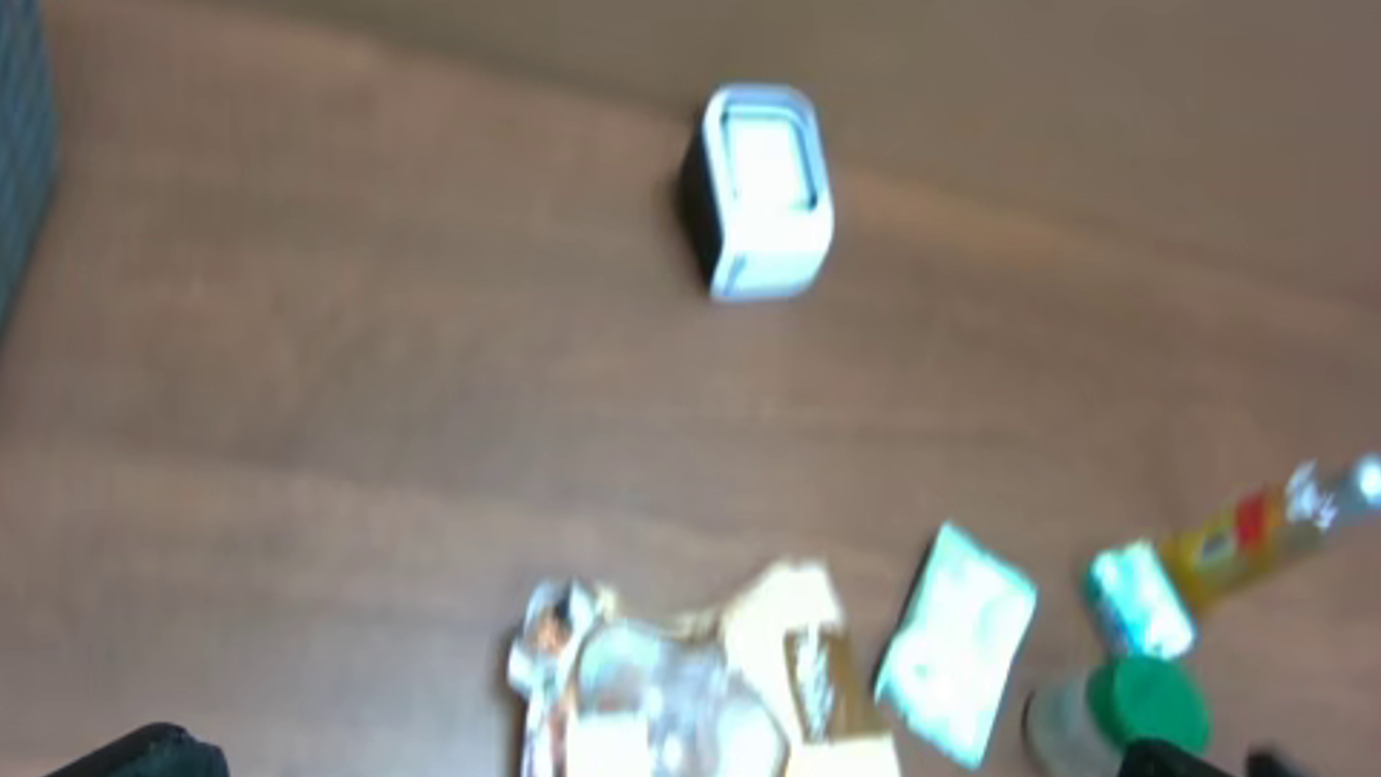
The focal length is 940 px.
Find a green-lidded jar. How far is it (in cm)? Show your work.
Location: (1126, 703)
Edges: (1037, 756), (1195, 687)
Size in pixels = sqrt((1195 - 1037)**2 + (756 - 687)**2) = 172 px
Real size ~ 10.1 cm
Depth = focal length * real size / size in pixels = 940 * 10.1 / 172 = 55.2 cm
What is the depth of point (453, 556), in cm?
53.7
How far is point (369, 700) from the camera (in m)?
0.487
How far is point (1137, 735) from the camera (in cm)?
52.6
